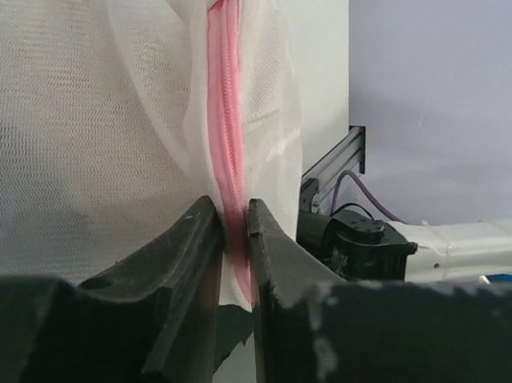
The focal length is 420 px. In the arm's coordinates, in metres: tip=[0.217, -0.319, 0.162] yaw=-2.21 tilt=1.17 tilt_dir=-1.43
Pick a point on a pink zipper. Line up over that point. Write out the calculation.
Pink zipper: at (224, 133)
Going straight down, the gripper lands at: (5, 162)
Gap right in the picture ~ -0.020 m (measured in the arm's xy plane; from this camera angle, the point appears right of the landing spot)
Gap up in the picture ~ 0.029 m
Picture right, in the arm's axes = (cos(yaw), sin(yaw)) = (cos(-2.21), sin(-2.21)) = (-0.597, -0.803)
Picture up, in the arm's axes = (-sin(yaw), cos(yaw)) = (0.803, -0.597)
Move = gap right * picture right + gap up * picture up = -0.020 * (-0.597, -0.803) + 0.029 * (0.803, -0.597) = (0.035, -0.001) m
Target = tip + move = (0.217, -0.319) + (0.035, -0.001) = (0.252, -0.320) m
Length of the move = sqrt(0.035**2 + (-0.001)**2) = 0.035 m
Lined up already (within 0.02 m)? 0.035 >= 0.02, so no
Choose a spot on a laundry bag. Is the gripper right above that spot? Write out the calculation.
Laundry bag: at (104, 107)
Going straight down, the gripper lands at: (5, 162)
Gap right in the picture ~ -0.023 m (measured in the arm's xy plane; from this camera angle, the point appears right of the landing spot)
Gap up in the picture ~ 0.035 m
Picture right, in the arm's axes = (cos(yaw), sin(yaw)) = (cos(-2.21), sin(-2.21)) = (-0.597, -0.803)
Picture up, in the arm's axes = (-sin(yaw), cos(yaw)) = (0.803, -0.597)
Move = gap right * picture right + gap up * picture up = -0.023 * (-0.597, -0.803) + 0.035 * (0.803, -0.597) = (0.042, -0.002) m
Target = tip + move = (0.217, -0.319) + (0.042, -0.002) = (0.259, -0.321) m
Length of the move = sqrt(0.042**2 + (-0.002)**2) = 0.042 m
Lined up (within 0.02 m)? 0.042 >= 0.02, so no
